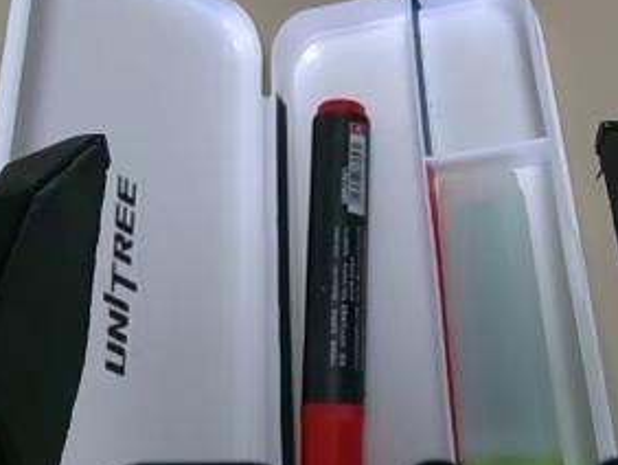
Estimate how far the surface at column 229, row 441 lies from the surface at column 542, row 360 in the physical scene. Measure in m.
0.087
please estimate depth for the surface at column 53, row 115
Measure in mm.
226
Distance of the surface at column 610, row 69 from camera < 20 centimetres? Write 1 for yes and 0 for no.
0
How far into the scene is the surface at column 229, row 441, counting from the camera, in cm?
24.1
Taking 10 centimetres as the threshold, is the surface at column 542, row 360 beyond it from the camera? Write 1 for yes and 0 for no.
1
